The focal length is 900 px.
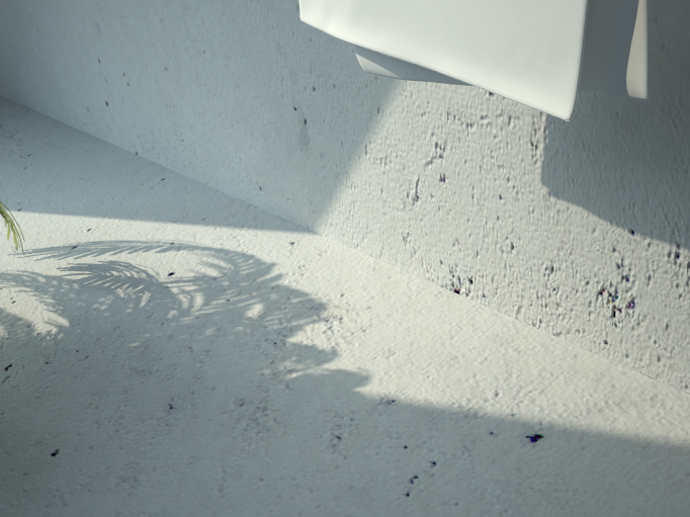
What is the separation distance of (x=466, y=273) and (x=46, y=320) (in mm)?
749

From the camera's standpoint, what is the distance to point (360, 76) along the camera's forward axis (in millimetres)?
1419

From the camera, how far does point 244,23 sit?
5.19ft

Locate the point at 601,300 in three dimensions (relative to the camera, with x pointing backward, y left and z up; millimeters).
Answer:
(-1269, -353, -59)

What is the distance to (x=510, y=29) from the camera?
905 millimetres

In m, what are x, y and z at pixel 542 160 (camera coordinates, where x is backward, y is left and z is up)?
(-1.23, -0.26, 0.13)

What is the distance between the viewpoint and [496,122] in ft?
4.13

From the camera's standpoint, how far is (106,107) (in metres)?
2.15

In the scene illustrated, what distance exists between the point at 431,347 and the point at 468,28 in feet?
1.89

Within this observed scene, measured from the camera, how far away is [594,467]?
1141mm

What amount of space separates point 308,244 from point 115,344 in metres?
0.41

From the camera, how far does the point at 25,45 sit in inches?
92.2

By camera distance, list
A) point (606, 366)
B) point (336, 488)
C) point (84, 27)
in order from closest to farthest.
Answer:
point (336, 488) → point (606, 366) → point (84, 27)

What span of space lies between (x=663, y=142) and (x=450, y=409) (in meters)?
0.45

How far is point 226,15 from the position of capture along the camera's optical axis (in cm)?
161

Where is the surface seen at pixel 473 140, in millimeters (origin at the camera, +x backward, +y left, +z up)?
(-1305, -183, 169)

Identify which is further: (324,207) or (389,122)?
(324,207)

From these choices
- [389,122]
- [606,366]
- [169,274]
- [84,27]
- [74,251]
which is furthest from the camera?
[84,27]

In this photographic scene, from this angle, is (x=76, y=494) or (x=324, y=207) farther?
(x=324, y=207)

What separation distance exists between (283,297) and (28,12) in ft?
3.91

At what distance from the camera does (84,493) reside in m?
1.20

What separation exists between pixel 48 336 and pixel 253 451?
0.51m

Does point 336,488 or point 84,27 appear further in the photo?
point 84,27
